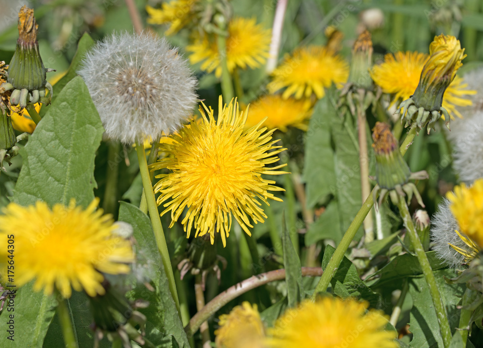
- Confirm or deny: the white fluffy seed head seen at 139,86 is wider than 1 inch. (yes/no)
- Yes.
